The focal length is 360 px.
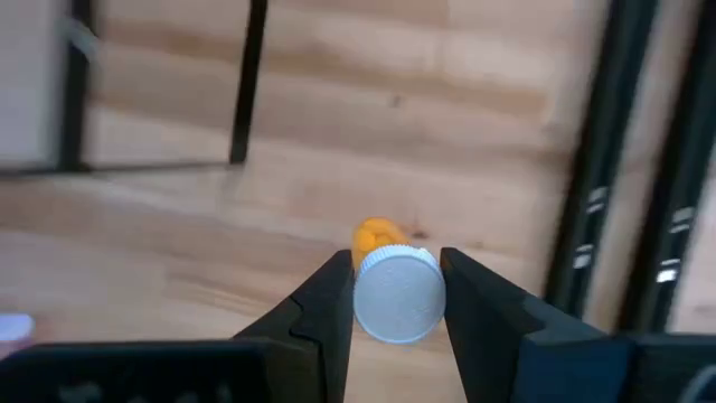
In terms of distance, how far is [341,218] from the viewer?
0.251 metres

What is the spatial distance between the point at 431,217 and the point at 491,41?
0.406 ft

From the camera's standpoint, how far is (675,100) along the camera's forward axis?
0.235 metres

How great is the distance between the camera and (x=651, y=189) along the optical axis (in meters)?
0.239

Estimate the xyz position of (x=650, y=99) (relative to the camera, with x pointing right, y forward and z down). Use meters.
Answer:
(0.183, 0.231, -0.067)

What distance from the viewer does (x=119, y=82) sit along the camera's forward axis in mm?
243

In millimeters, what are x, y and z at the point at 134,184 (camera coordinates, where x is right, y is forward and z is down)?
(-159, 249, -13)

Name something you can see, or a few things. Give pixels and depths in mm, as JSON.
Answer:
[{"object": "white cap", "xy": [399, 293], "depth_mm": 96}]

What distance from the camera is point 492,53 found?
0.790 feet

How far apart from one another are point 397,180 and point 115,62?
0.206 metres

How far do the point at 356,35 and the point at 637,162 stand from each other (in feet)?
0.667

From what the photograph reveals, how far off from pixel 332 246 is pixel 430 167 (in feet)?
0.283

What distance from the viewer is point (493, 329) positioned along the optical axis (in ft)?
0.225

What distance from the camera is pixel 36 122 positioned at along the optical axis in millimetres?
245

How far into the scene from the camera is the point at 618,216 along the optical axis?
242 millimetres
